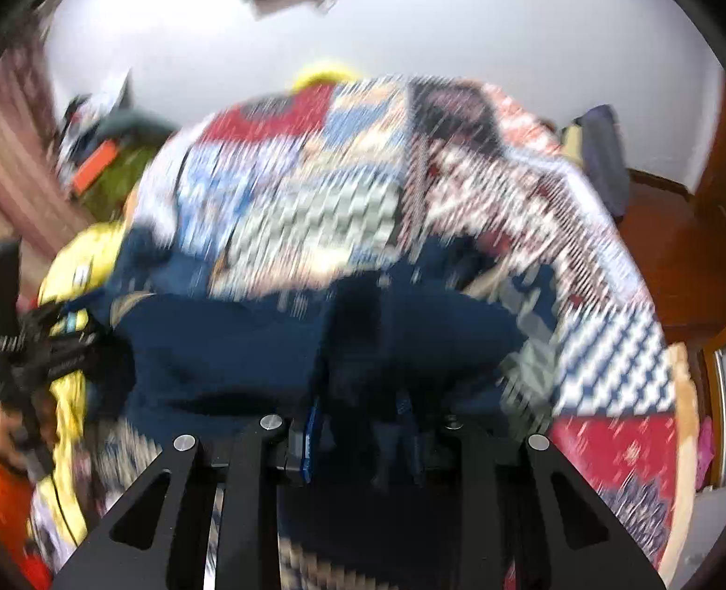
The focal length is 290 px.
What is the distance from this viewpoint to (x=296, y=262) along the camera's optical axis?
23.9cm

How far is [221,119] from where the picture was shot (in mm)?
422

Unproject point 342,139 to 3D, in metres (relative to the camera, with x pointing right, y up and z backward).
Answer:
(-0.027, 0.208, -0.346)

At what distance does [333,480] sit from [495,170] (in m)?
0.353

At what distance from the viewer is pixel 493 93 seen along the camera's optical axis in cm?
39.4

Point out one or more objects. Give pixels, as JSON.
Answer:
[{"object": "orange sleeve", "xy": [11, 516]}]

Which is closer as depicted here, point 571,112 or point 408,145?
point 408,145

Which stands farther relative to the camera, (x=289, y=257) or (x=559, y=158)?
(x=559, y=158)

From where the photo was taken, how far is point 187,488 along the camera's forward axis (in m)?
0.048

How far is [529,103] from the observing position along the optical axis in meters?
0.847

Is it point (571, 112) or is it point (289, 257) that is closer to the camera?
point (289, 257)

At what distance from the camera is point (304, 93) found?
0.450 m

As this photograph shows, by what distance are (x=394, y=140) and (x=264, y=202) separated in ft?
0.560

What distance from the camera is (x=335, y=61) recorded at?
85.6 centimetres

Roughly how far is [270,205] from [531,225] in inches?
11.46

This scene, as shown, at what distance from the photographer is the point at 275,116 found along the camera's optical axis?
0.421 metres

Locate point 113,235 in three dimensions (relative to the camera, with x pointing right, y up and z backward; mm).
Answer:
(-470, 115, -383)

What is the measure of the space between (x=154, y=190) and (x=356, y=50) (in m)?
0.936
